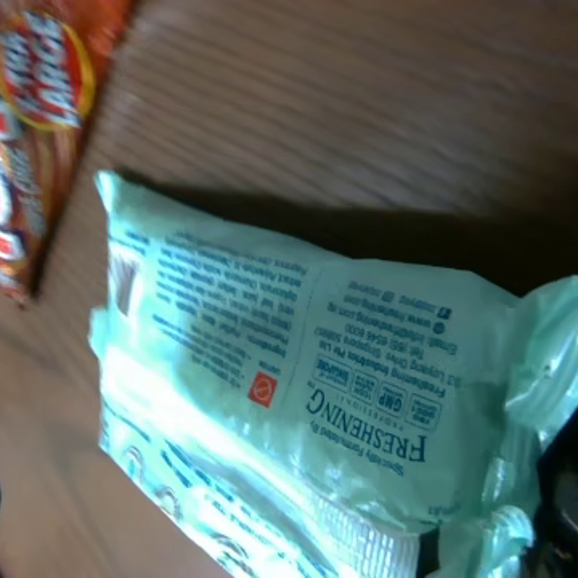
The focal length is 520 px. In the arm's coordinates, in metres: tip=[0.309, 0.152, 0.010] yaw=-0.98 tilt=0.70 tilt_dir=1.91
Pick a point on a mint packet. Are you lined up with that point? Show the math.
Mint packet: at (342, 394)
Going straight down, the gripper lands at: (256, 468)
Error right in the image ≈ 0.014 m
Error up in the image ≈ 0.018 m
Image right, in the arm's axes = (cos(yaw), sin(yaw)) = (cos(-0.98), sin(-0.98)) = (0.557, -0.830)
Image up, in the arm's axes = (-sin(yaw), cos(yaw)) = (0.830, 0.557)
Move = error right × image right + error up × image up = 0.014 × (0.557, -0.830) + 0.018 × (0.830, 0.557) = (0.023, -0.002) m
New position = tip + move = (0.309, 0.152) + (0.023, -0.002) = (0.332, 0.150) m
Length of the move = √(0.023² + (-0.002)²) = 0.023 m
Lined up (within 0.02 m)? 0.023 ≥ 0.02, so no
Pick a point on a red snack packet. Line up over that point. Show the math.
Red snack packet: at (40, 42)
Going straight down, the gripper lands at: (256, 468)
Error right in the image ≈ -0.080 m
Error up in the image ≈ 0.084 m
Image right, in the arm's axes = (cos(yaw), sin(yaw)) = (cos(-0.98), sin(-0.98)) = (0.557, -0.830)
Image up, in the arm's axes = (-sin(yaw), cos(yaw)) = (0.830, 0.557)
Move = error right × image right + error up × image up = -0.080 × (0.557, -0.830) + 0.084 × (0.830, 0.557) = (0.025, 0.113) m
New position = tip + move = (0.309, 0.152) + (0.025, 0.113) = (0.334, 0.265) m
Length of the move = √(0.025² + 0.113²) = 0.116 m
Already lined up (within 0.02 m)? 0.116 ≥ 0.02, so no
